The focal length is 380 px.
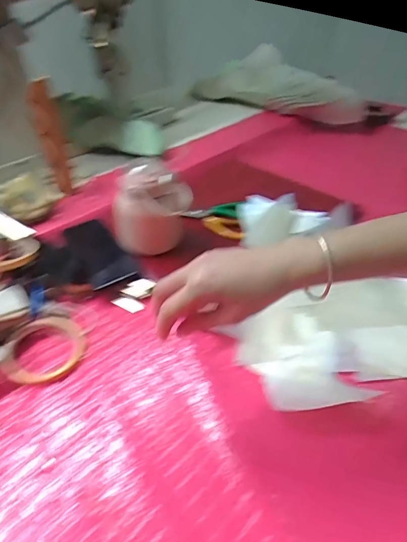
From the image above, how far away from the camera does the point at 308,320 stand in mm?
502

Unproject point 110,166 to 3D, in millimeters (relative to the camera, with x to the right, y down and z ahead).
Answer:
(-210, -235, 865)

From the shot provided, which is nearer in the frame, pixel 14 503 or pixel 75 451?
pixel 14 503

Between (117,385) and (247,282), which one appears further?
(117,385)

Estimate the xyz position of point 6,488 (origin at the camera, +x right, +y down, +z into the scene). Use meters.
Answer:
(-0.182, 0.201, 0.354)

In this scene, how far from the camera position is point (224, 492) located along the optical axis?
1.153ft

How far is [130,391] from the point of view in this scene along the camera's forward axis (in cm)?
43.8

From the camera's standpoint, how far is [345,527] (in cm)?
32.2

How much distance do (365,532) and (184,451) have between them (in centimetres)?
17.0

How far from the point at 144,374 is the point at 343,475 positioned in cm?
23.4

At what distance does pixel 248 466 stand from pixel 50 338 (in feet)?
0.954

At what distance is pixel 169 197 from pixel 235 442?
0.339 m

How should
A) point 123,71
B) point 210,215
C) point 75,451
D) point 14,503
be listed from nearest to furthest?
1. point 14,503
2. point 75,451
3. point 210,215
4. point 123,71

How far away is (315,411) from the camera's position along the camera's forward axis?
0.386 metres

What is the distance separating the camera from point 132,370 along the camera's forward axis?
0.463m

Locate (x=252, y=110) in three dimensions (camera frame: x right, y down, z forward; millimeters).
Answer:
(149, -492, 1172)

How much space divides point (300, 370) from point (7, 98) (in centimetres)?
76.3

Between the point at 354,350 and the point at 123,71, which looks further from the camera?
the point at 123,71

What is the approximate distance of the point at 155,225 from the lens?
55.9cm

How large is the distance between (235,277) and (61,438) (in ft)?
0.836

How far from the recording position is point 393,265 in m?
0.320

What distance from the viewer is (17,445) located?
38.8cm

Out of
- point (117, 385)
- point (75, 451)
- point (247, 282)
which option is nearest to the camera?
point (247, 282)
